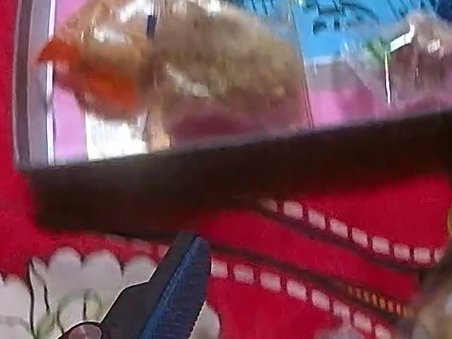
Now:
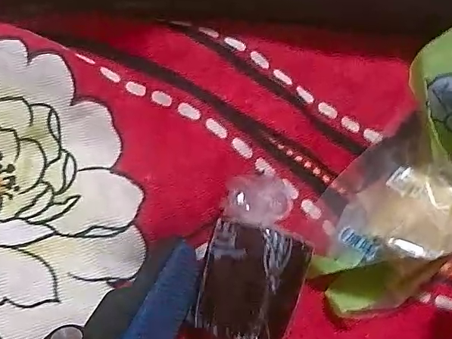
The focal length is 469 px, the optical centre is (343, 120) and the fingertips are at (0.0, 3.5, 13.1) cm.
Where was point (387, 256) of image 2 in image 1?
out of view
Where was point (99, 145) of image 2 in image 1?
[202, 326]
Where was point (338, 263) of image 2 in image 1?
out of view
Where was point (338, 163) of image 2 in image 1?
[399, 291]
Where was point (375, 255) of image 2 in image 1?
out of view
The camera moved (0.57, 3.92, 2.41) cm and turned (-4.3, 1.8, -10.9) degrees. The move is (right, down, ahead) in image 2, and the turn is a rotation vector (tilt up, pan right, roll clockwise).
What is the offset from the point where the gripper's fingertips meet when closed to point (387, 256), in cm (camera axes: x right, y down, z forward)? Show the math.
Match in image 1: out of view, so can't triangulate
Depth: about 11.9 cm
Right of the camera: about 1.2 cm
Down from the camera: about 3.6 cm
Offset = (right, down, depth) - fingertips = (1.2, 3.6, 11.9) - (0.0, 3.5, 13.1) = (1.2, 0.1, -1.2) cm
Is that point where the fingertips would close? yes
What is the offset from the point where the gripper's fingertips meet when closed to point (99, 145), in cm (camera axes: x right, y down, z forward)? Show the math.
Match in image 1: (202, 326)
Lens distortion: too large to triangulate
Depth: about 11.3 cm
Right of the camera: about -6.5 cm
Down from the camera: about 0.7 cm
Offset = (right, down, depth) - fingertips = (-6.5, 0.7, 11.3) - (0.0, 3.5, 13.1) = (-6.5, -2.8, -1.8) cm
Is that point where the fingertips would close? no
